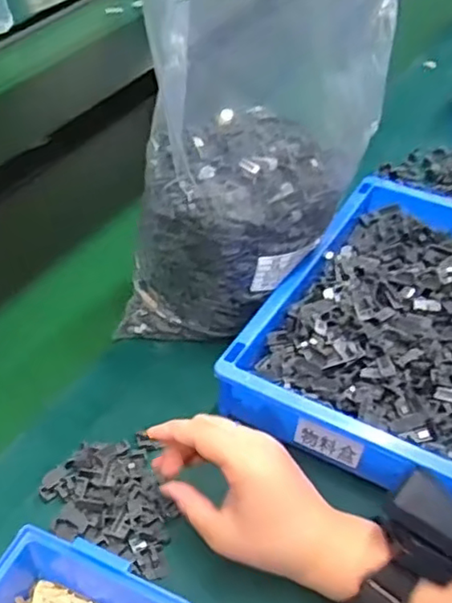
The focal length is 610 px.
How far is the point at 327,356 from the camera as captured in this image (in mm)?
513

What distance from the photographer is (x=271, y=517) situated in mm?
349

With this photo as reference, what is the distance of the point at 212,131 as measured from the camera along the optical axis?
0.551m

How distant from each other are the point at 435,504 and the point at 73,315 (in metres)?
0.407

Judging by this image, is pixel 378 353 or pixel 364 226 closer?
pixel 378 353

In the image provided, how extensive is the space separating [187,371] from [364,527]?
230mm

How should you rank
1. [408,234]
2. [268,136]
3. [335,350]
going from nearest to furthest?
[335,350] < [268,136] < [408,234]

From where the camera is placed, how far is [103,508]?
0.421 metres

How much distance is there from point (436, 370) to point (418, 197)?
224mm

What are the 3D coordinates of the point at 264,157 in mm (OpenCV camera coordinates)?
(27, -108, 542)

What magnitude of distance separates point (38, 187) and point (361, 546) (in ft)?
2.140

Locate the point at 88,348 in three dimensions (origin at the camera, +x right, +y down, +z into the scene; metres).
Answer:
(-0.129, 0.044, 0.568)

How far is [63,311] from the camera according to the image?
2.102 feet

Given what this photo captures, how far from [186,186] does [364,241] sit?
0.234 m

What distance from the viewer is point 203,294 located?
53.2 cm

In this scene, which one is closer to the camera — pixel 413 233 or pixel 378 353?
pixel 378 353

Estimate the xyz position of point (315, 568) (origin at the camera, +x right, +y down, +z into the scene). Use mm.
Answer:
(54, 158, 348)

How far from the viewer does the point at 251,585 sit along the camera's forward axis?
15.55 inches

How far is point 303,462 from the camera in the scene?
1.597ft

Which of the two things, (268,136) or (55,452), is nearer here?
(55,452)

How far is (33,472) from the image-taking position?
0.445m

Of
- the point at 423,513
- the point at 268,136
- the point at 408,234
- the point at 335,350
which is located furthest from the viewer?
the point at 408,234

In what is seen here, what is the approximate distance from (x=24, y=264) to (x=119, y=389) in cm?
38.3
